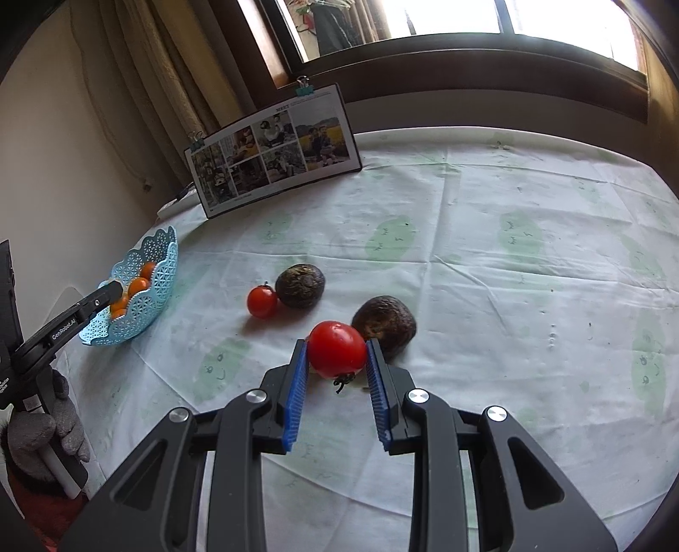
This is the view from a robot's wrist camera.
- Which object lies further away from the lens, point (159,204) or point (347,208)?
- Point (159,204)
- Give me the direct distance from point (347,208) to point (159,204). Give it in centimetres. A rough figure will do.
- About 91 centimeters
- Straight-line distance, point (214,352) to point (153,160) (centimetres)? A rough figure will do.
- About 97 centimeters
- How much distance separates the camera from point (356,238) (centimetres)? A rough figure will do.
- About 25 centimeters
